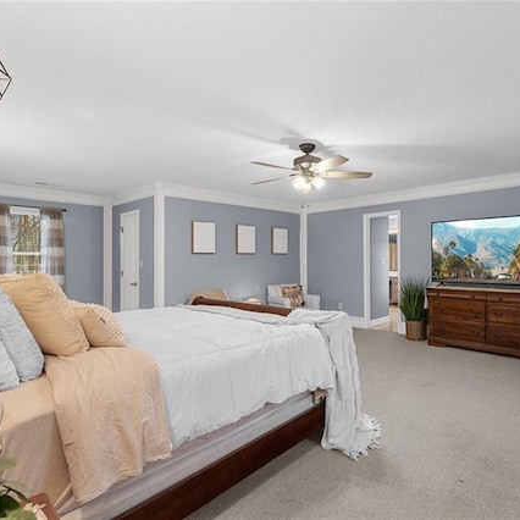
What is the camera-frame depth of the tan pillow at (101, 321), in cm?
185.7
